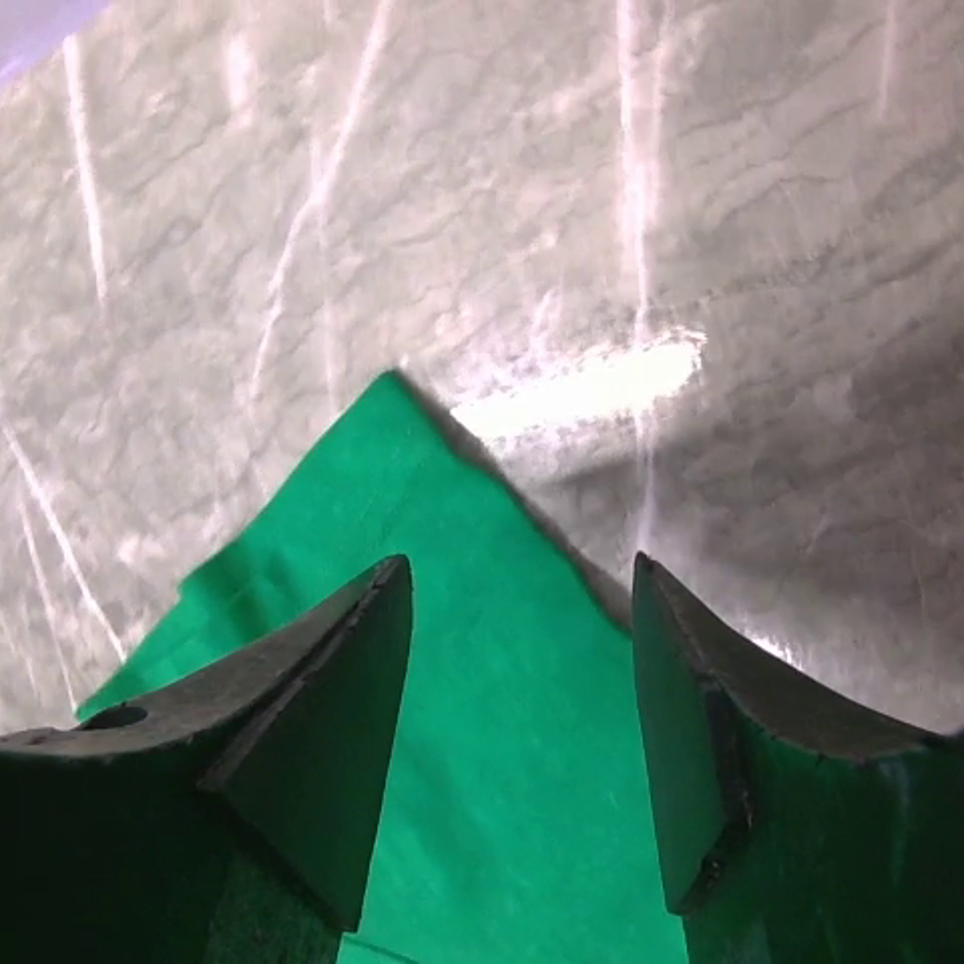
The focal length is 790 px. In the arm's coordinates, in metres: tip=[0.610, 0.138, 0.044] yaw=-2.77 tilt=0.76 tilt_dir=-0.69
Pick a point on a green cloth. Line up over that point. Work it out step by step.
Green cloth: pixel (515, 854)
Going straight down, the gripper lands at: (564, 543)
Error right in the picture ~ -0.013 m
Error up in the picture ~ -0.083 m
Picture right, in the arm's axes = (cos(yaw), sin(yaw)) = (cos(-2.77), sin(-2.77)) = (-0.932, -0.363)
Picture up, in the arm's axes = (-sin(yaw), cos(yaw)) = (0.363, -0.932)
Move = error right * picture right + error up * picture up = -0.013 * (-0.932, -0.363) + (-0.083) * (0.363, -0.932) = (-0.018, 0.082) m
Goal = tip + move = (0.610, 0.138) + (-0.018, 0.082) = (0.592, 0.220) m
Length of the move = sqrt((-0.018)**2 + 0.082**2) = 0.084 m
Lined up before moving (within 0.02 m)? 0.084 >= 0.02, so no
